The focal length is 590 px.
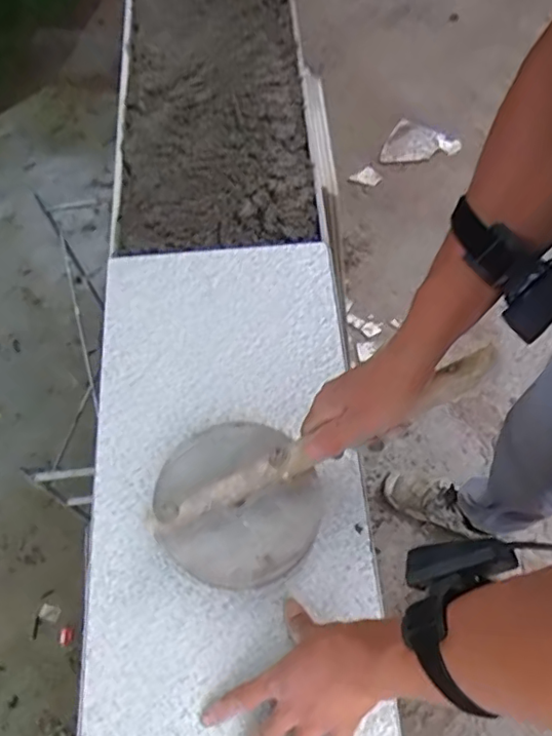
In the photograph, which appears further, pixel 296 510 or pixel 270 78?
pixel 270 78

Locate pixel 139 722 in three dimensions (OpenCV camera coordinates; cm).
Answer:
(-12.1, 31.3, 49.0)

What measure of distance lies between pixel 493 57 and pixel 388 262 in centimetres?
77.8

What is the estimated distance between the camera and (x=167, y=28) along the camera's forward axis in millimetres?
944

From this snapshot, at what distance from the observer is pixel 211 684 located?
19.91 inches

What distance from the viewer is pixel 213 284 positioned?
2.433ft

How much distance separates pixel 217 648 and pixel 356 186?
1.307m

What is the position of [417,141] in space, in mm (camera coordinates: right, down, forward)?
(376, -596, 1650)

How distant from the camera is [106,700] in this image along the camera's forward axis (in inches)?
19.69

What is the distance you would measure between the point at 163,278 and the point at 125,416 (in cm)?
18.8

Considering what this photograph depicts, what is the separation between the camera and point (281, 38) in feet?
3.134

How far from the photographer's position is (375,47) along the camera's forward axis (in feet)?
5.881

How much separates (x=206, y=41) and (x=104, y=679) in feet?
2.892

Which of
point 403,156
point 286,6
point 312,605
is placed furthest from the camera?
point 403,156

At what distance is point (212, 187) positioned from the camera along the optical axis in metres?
0.827

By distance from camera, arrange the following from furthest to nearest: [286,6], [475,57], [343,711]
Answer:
[475,57]
[286,6]
[343,711]

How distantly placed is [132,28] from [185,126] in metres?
0.196

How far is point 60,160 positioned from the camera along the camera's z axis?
2.693 m

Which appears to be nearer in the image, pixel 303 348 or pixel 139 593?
pixel 139 593

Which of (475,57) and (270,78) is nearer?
(270,78)

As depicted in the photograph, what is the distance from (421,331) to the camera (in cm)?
47.9

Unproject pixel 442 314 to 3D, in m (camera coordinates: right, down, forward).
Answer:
(0.132, -0.041, 0.476)

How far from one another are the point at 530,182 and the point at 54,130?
102.62 inches
